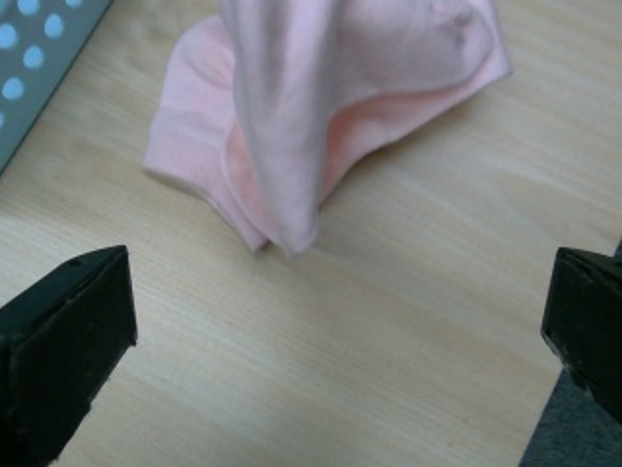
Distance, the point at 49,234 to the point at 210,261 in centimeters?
7.3
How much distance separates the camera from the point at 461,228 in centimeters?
18.0
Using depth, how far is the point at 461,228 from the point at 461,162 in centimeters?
2.8
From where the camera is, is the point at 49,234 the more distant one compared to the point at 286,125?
Yes
